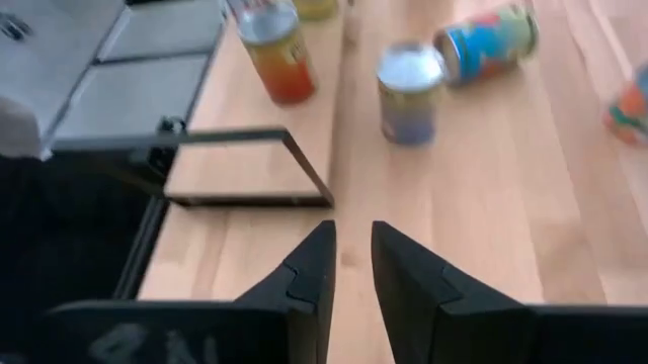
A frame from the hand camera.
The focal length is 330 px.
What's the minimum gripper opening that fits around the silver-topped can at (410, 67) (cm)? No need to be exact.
6 cm
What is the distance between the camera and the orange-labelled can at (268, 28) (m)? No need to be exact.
The camera is 0.34 m from the orange-labelled can at (268, 28).
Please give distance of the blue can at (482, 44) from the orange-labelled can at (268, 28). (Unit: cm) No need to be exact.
Just about 25 cm.
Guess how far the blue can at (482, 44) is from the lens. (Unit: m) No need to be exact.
0.38 m or so.
